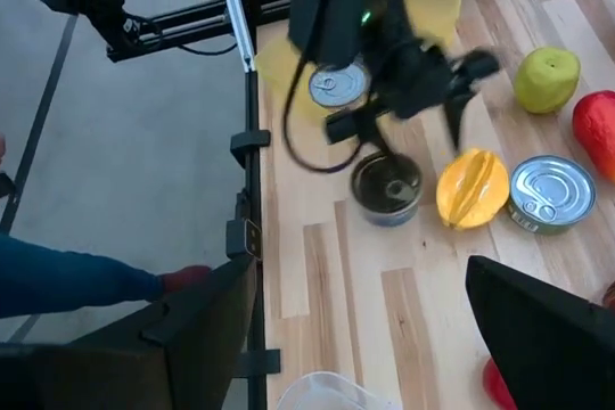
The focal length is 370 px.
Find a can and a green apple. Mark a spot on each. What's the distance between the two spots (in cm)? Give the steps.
Can: at (550, 203), depth ≈ 39.4 cm
Green apple: at (548, 74), depth ≈ 42.7 cm
Difference in the image plane ≈ 15.1 cm
Depth difference = 42.7 − 39.4 = 3.3 cm
Total distance = √(difference in the image plane² + depth difference²) = √(15.1² + 3.3²) = 15.5 cm
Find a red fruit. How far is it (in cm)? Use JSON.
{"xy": [614, 134], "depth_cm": 39.6}
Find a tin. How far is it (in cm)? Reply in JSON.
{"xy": [338, 85], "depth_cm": 52.0}
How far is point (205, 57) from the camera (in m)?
1.95
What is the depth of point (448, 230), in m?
0.44
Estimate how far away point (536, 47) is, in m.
0.53
